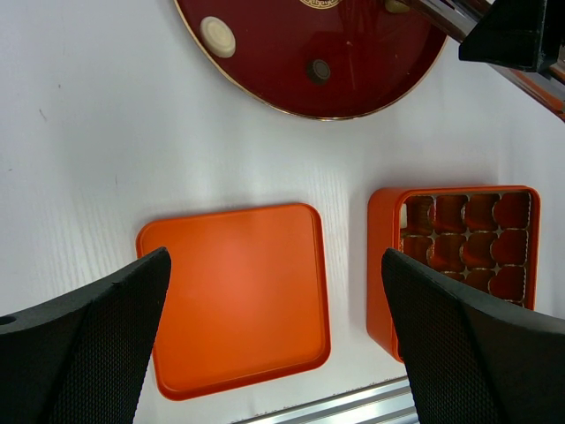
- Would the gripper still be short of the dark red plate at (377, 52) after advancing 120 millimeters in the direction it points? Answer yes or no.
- Yes.
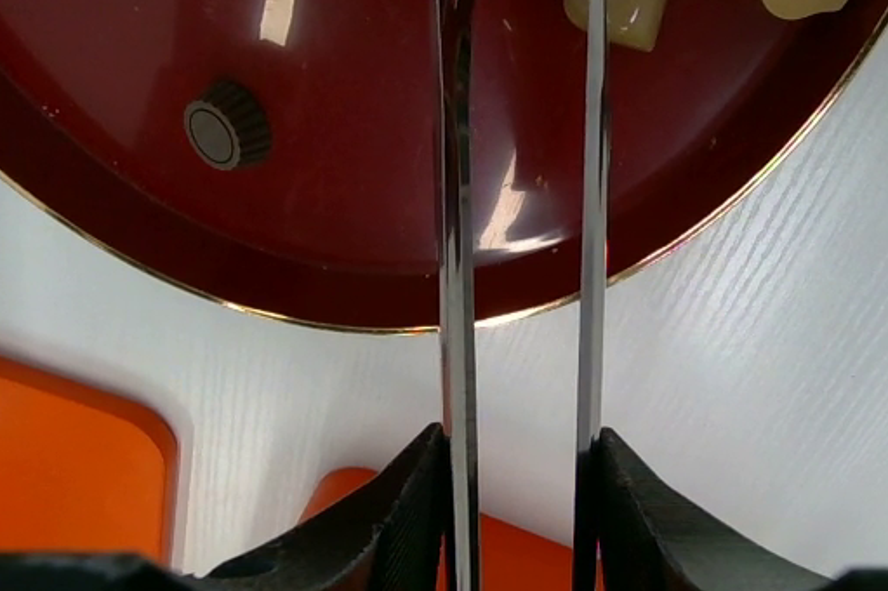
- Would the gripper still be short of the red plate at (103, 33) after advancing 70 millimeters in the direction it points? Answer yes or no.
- Yes.
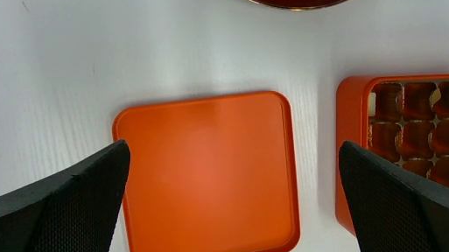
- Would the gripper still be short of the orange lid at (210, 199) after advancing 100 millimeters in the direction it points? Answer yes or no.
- No.
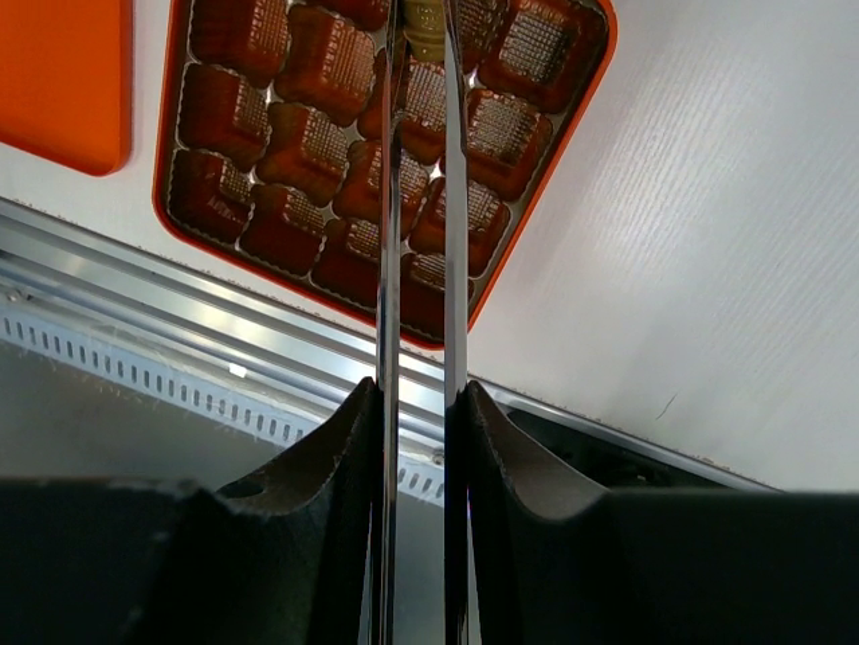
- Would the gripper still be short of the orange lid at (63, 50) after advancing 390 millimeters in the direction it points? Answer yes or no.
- No.
